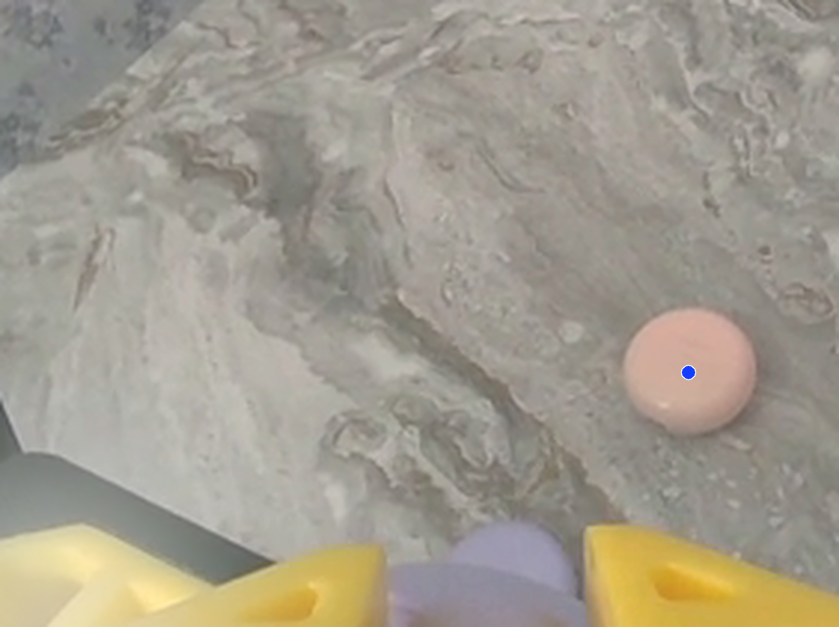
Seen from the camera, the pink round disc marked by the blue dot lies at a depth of 42.9 cm.
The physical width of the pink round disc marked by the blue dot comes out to 4.9 cm.
